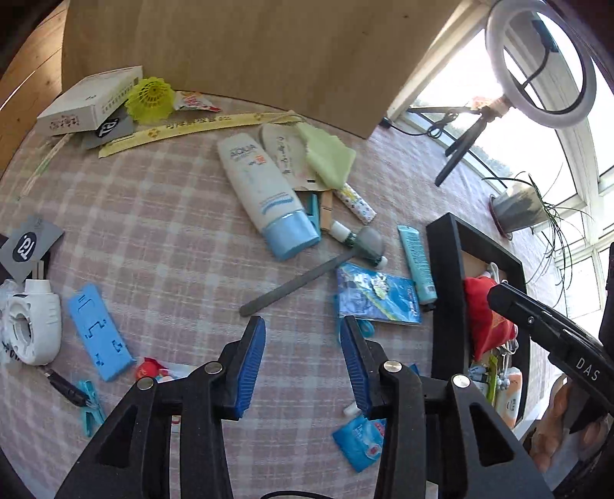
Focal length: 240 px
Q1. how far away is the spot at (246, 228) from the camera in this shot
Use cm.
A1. 20.6

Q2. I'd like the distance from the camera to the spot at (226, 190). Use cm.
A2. 21.0

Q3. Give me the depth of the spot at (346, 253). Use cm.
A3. 22.6

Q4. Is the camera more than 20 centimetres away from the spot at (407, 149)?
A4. Yes

